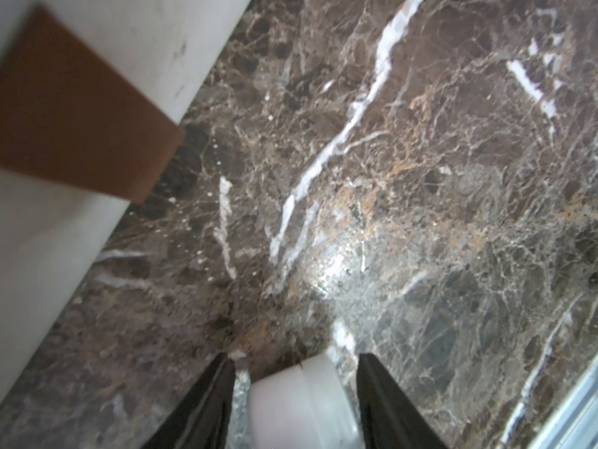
Next: the spot at [400, 416] or the spot at [260, 129], which is closer to the camera? It's the spot at [400, 416].
Next: the spot at [586, 168] or the spot at [454, 124], which is closer to the camera? It's the spot at [454, 124].
Next: the spot at [351, 380] or the spot at [591, 240], which is closer to the camera? It's the spot at [351, 380].
the camera and the spot at [403, 219] less than 20 centimeters apart? True or false? true
